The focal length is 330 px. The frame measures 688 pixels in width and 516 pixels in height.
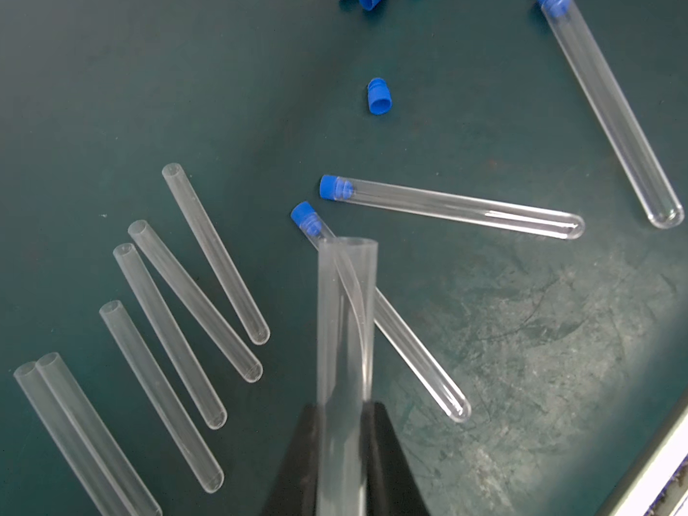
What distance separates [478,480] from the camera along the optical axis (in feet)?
0.618

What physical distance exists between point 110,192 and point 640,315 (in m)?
0.381

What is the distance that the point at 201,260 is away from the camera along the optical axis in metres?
0.243

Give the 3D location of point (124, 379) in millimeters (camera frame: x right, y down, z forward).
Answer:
(-164, 85, 246)

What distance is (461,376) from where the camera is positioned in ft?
0.644

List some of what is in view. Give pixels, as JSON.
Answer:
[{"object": "uncapped tube", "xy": [347, 315]}]

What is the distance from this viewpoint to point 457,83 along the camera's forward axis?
0.715 ft

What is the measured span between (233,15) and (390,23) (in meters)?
0.134

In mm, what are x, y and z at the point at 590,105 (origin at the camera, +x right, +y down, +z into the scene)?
(152, -88, 198)

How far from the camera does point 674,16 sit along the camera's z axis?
19.3cm

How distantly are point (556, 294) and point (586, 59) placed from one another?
140 mm

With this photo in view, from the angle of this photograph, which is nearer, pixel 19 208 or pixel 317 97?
pixel 317 97

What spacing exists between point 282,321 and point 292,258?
0.041 metres

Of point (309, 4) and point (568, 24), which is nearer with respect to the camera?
point (568, 24)

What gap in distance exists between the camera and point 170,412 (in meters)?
0.233

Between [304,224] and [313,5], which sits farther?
[313,5]

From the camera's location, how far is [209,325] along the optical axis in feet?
0.770

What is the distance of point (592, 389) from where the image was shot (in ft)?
0.595
